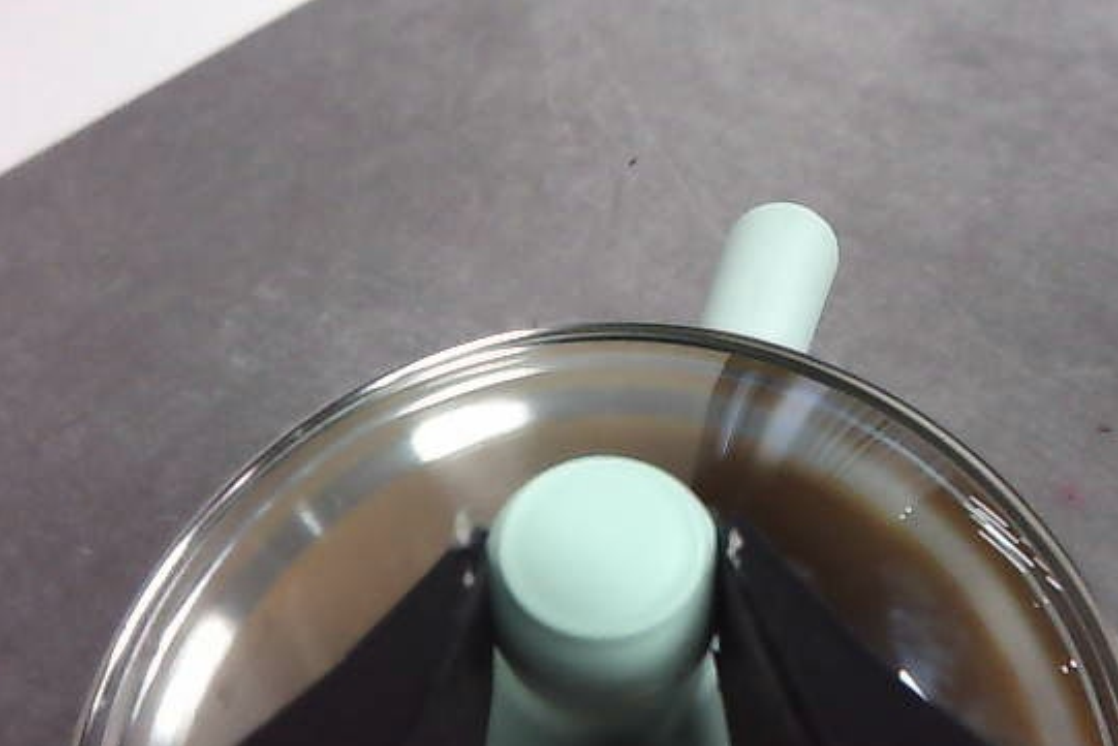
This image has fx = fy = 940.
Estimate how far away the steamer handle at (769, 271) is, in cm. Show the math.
Real span ≈ 3.1 cm
Edges: (722, 256), (830, 292)
Span in pixels = √((830 - 722)² + (292 - 256)²) = 114 px
Depth = focal length · real span / span in pixels = 940 · 3.1 / 114 = 25.6 cm
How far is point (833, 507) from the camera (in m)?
0.179
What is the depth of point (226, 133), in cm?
52.2
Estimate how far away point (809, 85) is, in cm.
53.3
